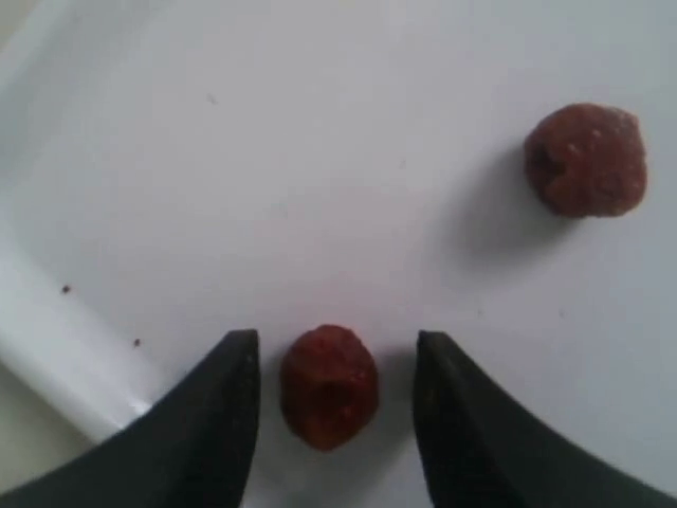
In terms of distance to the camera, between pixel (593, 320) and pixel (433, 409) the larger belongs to pixel (593, 320).
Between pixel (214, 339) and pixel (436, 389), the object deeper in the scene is pixel (214, 339).
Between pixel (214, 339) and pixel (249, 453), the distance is 0.032 meters.
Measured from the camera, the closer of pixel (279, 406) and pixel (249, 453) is pixel (249, 453).
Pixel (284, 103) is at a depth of 0.126 meters.
